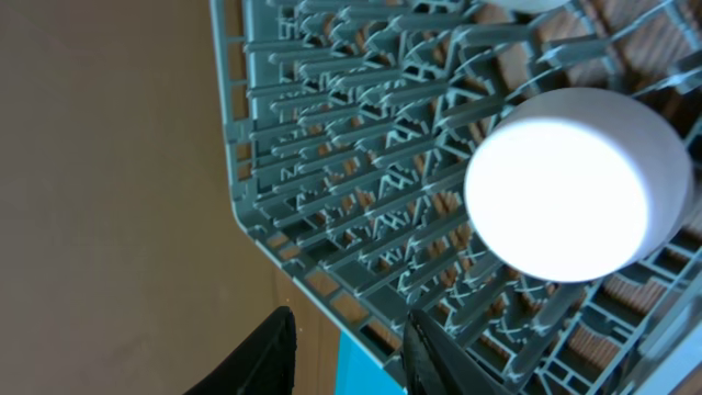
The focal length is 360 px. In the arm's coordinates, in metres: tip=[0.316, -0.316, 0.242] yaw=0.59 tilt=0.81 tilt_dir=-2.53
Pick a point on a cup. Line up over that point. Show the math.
Cup: at (578, 176)
Going straight down, the gripper lands at: (556, 177)
Offset right in the picture: about 0.009 m
Offset up in the picture: about 0.003 m
Picture right, in the arm's axes = (cos(yaw), sin(yaw)) = (cos(0.59), sin(0.59)) = (0.831, 0.556)
Picture up, in the arm's axes = (-sin(yaw), cos(yaw)) = (-0.556, 0.831)
Move = offset right * picture right + offset up * picture up = 0.009 * (0.831, 0.556) + 0.003 * (-0.556, 0.831) = (0.006, 0.007) m
New position = tip + move = (0.316, -0.316) + (0.006, 0.007) = (0.322, -0.309) m
Length of the move = sqrt(0.006^2 + 0.007^2) = 0.009 m
Lined up already (within 0.02 m)? 0.009 < 0.02, so yes
